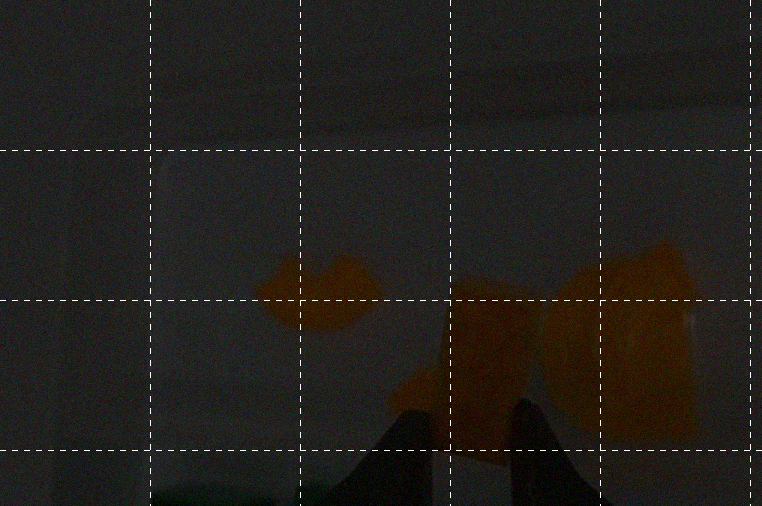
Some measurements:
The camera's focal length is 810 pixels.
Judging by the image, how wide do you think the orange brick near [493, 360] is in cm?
~1.6 centimeters
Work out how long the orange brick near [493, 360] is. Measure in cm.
~3.2 centimeters
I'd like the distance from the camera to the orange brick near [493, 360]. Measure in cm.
~14.4 centimeters
